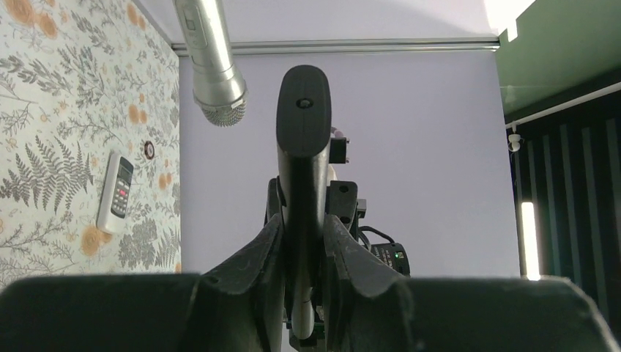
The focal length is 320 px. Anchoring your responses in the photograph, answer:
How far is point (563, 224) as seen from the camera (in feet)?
6.911

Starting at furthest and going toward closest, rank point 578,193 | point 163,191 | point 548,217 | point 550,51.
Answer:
point 548,217, point 578,193, point 550,51, point 163,191

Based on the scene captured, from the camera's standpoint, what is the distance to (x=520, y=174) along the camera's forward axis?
2.523m

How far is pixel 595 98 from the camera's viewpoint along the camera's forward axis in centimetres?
203.3

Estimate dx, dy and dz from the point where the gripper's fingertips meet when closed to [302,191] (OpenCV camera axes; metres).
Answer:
(-0.001, -0.016, -0.064)

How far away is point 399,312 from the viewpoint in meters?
0.031

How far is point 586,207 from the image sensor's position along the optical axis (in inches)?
80.55

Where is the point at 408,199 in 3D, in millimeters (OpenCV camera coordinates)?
(276, 59, 902)

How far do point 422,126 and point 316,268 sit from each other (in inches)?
34.90

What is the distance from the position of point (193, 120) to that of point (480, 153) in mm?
837

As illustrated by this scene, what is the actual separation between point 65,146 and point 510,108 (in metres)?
2.797

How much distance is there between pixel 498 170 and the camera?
0.915 meters

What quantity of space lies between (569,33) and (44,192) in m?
2.309

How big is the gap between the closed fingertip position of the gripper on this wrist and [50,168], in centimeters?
42.2

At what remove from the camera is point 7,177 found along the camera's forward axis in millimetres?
341

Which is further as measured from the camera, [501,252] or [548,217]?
[548,217]

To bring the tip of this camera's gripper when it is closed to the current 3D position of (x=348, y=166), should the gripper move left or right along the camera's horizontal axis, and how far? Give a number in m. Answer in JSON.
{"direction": "right", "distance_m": 0.106}

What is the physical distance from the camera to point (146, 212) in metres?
0.658

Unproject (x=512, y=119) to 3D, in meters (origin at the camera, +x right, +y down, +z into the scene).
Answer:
(1.610, -0.476, 2.499)

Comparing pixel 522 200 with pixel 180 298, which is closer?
pixel 180 298

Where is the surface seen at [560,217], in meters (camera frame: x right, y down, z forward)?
(1.682, 0.257, 2.106)

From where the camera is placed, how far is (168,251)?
75.6cm

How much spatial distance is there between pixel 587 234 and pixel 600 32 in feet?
3.984

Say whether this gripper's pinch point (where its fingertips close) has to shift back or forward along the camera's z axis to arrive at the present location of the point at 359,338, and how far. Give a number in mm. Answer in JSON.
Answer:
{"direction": "back", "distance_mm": 97}

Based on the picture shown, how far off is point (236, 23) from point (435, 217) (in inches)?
29.57

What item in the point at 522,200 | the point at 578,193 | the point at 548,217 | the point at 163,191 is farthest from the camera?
the point at 522,200
